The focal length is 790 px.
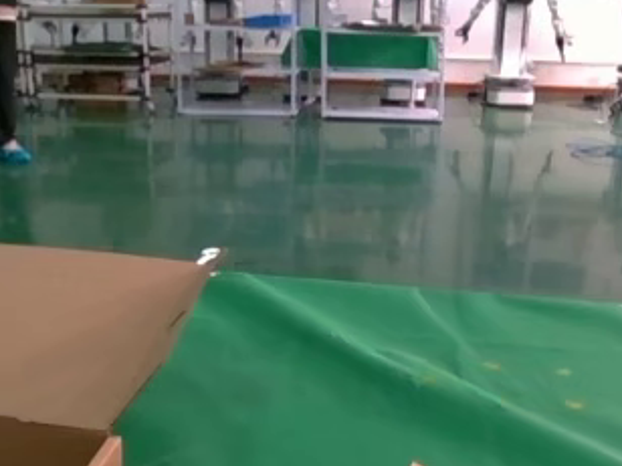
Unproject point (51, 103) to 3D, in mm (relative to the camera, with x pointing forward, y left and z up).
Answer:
(5741, 1870, 928)

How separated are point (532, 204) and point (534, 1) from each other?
2458mm

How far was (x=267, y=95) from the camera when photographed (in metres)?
5.741

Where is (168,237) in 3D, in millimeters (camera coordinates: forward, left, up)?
(3279, 588, -19)

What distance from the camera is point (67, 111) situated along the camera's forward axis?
562.4 centimetres

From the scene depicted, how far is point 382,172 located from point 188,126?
5.316 feet

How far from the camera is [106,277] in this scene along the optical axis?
0.611 metres

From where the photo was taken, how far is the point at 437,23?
5378 mm

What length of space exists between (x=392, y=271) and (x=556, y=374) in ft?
7.630

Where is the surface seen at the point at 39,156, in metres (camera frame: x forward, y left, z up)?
(4.505, 1.540, 0.432)

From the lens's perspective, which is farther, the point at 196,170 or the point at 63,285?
the point at 196,170

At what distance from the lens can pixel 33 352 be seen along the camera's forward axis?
0.525 meters

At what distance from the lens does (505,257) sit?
10.353ft

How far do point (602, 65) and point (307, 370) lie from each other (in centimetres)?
574.6

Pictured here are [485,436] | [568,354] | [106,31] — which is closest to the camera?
[485,436]

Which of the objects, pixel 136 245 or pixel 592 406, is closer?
pixel 592 406

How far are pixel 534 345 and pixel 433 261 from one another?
7.869ft

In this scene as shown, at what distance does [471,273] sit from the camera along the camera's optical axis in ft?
9.734

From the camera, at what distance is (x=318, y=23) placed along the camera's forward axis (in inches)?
212.81

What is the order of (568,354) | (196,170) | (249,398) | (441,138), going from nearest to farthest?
(249,398) < (568,354) < (196,170) < (441,138)

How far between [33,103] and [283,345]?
552.1cm

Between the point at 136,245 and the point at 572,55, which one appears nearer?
the point at 136,245

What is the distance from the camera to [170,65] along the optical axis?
5825mm
